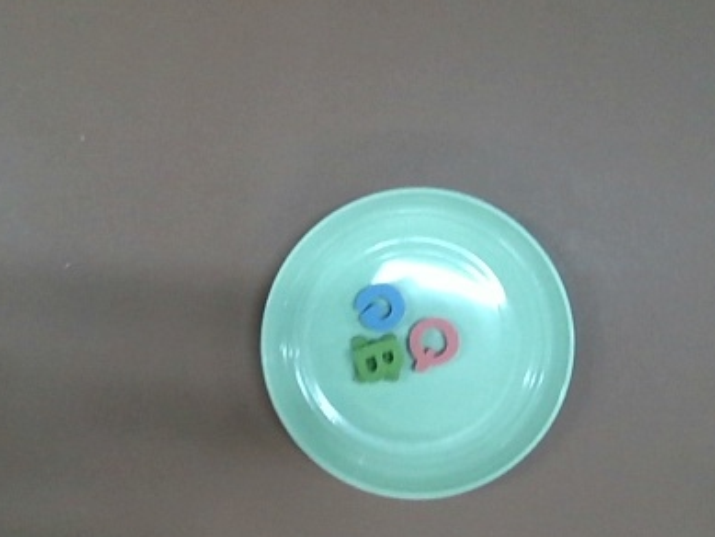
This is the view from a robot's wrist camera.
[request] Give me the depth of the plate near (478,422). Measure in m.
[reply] 0.462 meters
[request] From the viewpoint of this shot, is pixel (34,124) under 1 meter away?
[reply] yes
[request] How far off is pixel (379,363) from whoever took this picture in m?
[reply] 0.457 meters
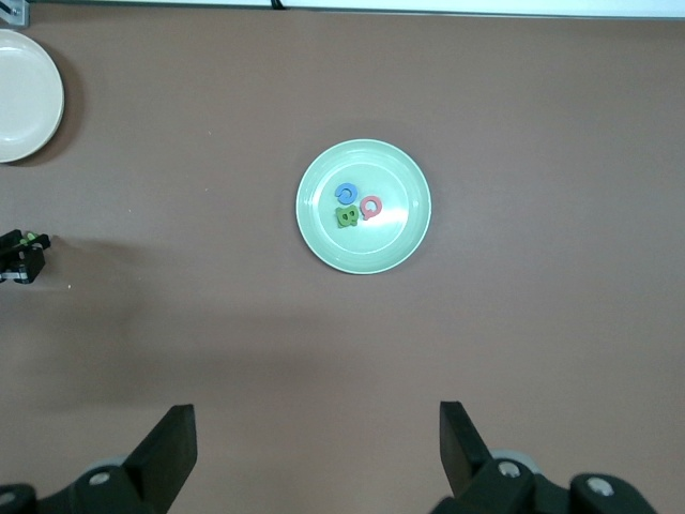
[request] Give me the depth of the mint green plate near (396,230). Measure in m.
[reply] 0.623 meters
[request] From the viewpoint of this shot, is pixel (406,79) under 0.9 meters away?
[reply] yes
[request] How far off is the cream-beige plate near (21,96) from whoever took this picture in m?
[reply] 0.629 meters
